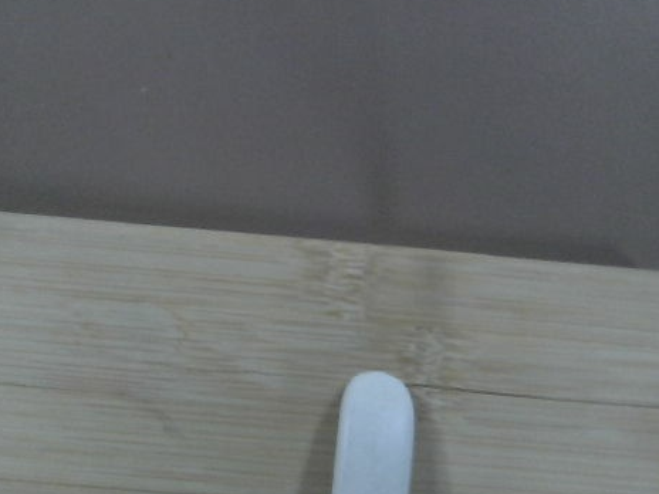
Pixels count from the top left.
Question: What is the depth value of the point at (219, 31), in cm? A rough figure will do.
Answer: 18

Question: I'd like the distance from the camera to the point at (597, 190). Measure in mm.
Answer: 178

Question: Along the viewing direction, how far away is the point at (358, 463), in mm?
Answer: 145

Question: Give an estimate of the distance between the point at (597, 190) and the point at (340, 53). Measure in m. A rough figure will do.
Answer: 0.08

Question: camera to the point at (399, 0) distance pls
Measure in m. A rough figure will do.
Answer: 0.18

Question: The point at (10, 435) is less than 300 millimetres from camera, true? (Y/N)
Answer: Y

